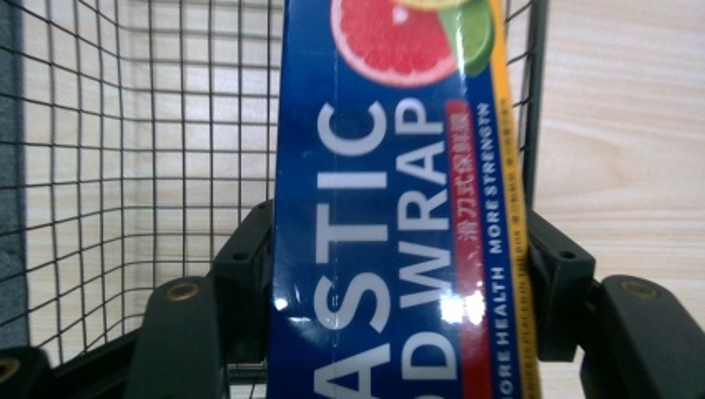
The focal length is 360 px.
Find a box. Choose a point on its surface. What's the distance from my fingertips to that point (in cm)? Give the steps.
Where the fingertips would meet: at (383, 223), depth ≈ 11.4 cm
Box: at (403, 318), depth ≈ 6.9 cm
Forward = object depth - fingertip depth = 6.9 - 11.4 = -4.5 cm
Right of the fingertips ≈ 0.0 cm
Down from the fingertips ≈ 1.5 cm
Distance = √(forward² + right² + down²) = √((-4.5)² + 0.0² + 1.5²) = 4.7 cm
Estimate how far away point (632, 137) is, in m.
0.186
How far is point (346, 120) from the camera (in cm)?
7.5
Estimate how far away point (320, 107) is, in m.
0.075
